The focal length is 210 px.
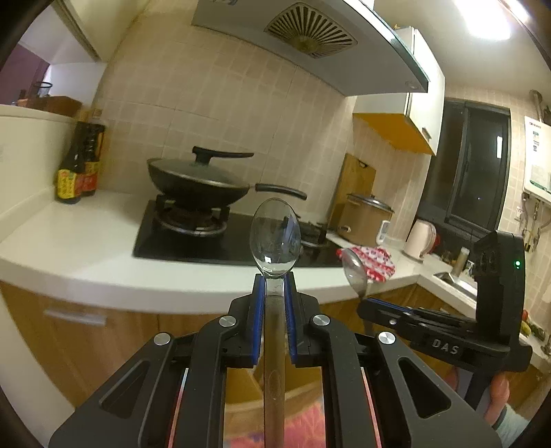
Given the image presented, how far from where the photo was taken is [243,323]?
0.260ft

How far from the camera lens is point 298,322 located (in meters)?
0.081

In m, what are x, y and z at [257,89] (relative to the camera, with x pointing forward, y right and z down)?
(0.772, -0.077, -0.602)

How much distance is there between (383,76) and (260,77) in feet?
1.768

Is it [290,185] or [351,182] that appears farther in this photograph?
[351,182]

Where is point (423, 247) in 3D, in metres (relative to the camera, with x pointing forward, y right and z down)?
(1.032, 0.877, 0.117)

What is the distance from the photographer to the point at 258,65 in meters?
0.725

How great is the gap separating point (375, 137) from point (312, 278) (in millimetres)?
1154

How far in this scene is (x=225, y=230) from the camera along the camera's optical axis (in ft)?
2.000

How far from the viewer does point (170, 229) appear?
48.9cm

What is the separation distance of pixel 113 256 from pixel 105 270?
5.0 centimetres

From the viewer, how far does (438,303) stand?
0.720 metres

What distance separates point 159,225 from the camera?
1.602 feet

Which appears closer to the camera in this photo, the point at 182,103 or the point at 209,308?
the point at 209,308

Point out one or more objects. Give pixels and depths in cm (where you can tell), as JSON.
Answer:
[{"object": "clear plastic spoon", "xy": [274, 238]}, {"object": "white counter", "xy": [86, 255]}, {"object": "sink", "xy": [455, 281]}, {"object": "lidded black wok", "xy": [200, 179], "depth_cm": 44.2}]

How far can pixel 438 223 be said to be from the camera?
1.267 meters

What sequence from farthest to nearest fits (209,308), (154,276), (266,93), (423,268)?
(423,268) > (266,93) > (209,308) > (154,276)

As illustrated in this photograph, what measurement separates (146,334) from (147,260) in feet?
0.475
